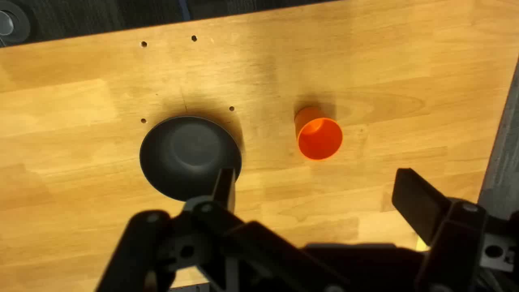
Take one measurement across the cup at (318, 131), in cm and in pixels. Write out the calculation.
Physical size ~ 9.5 cm
Edges: (316, 106), (322, 160)
Apparent size = sqrt((322 - 316)**2 + (160 - 106)**2) = 54 px
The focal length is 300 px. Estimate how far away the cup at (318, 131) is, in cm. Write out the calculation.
Distance = focal length * physical size / apparent size = 300 * 9.5 / 54 = 52.8 cm
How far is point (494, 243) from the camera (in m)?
0.112
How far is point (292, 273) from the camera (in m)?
0.073
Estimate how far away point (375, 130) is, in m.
0.577
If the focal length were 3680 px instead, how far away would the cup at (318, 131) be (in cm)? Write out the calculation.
Distance = focal length * physical size / apparent size = 3680 * 9.5 / 54 = 647.4 cm
